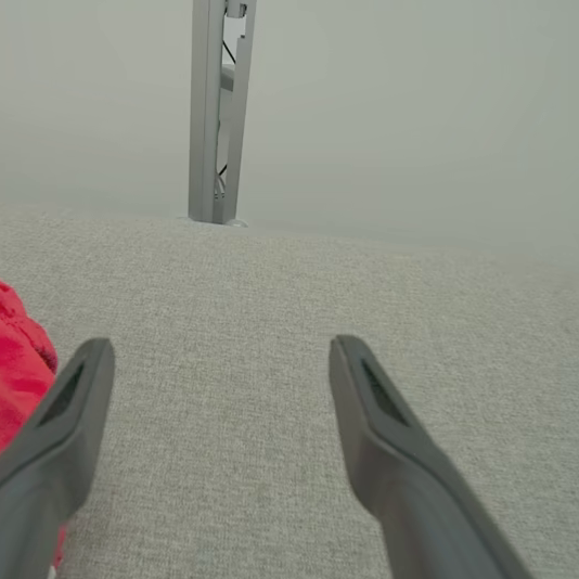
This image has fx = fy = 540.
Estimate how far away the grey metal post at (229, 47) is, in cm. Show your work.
Physical size: about 6.9 cm
Edges: (192, 44), (251, 49)
Size in the image = sqrt((251 - 192)^2 + (49 - 44)^2) = 59 px
Depth = focal length * physical size / size in the image = 540 * 6.9 / 59 = 63.2 cm
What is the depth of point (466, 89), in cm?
60.2
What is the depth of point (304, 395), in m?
0.25
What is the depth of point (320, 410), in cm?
23.9
